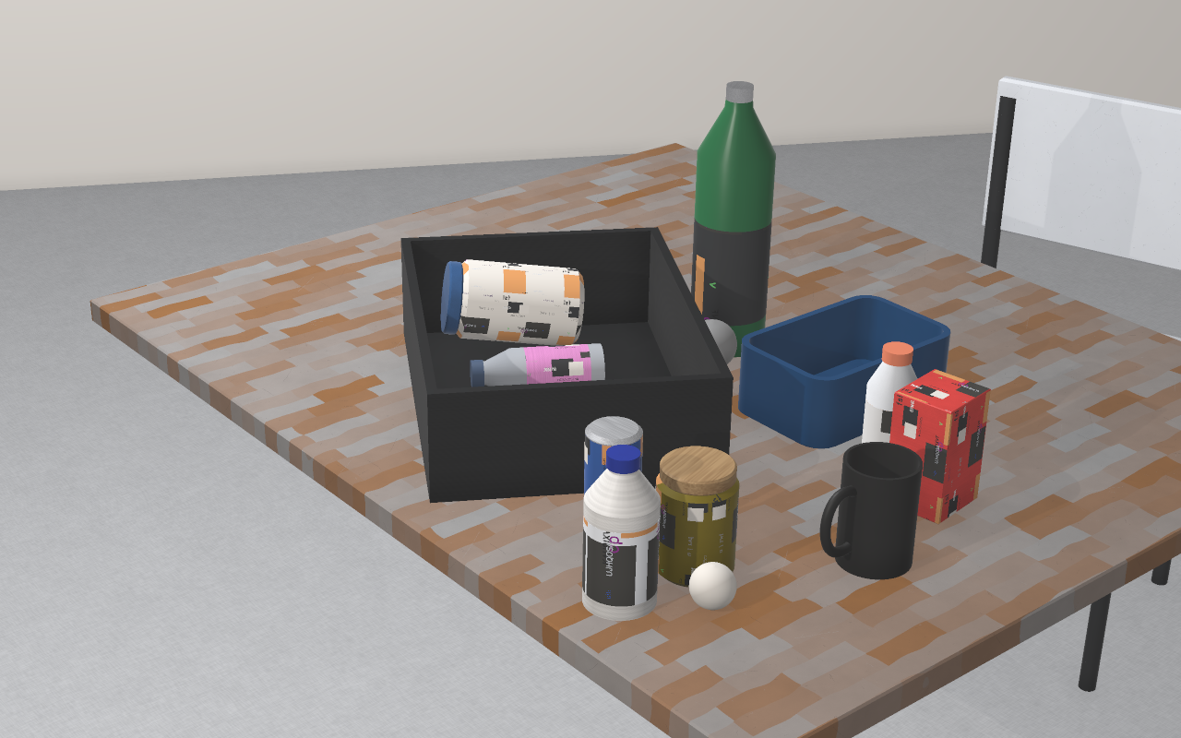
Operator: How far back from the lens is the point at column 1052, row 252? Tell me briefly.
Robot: Close to 4.67 m.
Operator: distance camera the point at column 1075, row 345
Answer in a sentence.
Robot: It's 2.19 m away.
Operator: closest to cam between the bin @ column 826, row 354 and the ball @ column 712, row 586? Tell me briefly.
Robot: The ball, I think.
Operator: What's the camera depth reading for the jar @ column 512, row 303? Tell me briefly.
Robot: 2.01 m.
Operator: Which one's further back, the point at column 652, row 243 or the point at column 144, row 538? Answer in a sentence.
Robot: That's the point at column 144, row 538.
